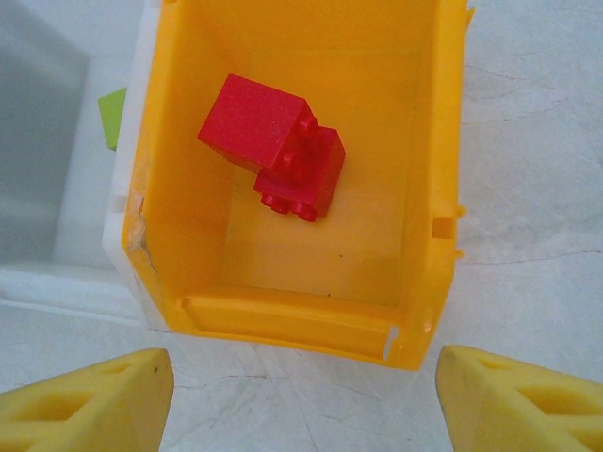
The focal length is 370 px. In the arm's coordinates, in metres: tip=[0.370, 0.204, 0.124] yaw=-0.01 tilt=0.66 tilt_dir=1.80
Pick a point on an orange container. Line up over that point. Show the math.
Orange container: at (352, 284)
Going straight down, the gripper lands at: (332, 337)
Error right in the image ≈ 0.008 m
Error up in the image ≈ 0.023 m
Image right, in the arm's axes = (cos(yaw), sin(yaw)) = (cos(-0.01), sin(-0.01)) = (1.000, -0.010)
Image up, in the arm's axes = (-sin(yaw), cos(yaw)) = (0.010, 1.000)
Move = error right * image right + error up * image up = 0.008 * (1.000, -0.010) + 0.023 * (0.010, 1.000) = (0.008, 0.023) m
Goal = tip + move = (0.370, 0.204) + (0.008, 0.023) = (0.378, 0.227) m
Length of the move = sqrt(0.008^2 + 0.023^2) = 0.024 m
Lined up to begin with (within 0.02 m)? 0.024 >= 0.02, so no
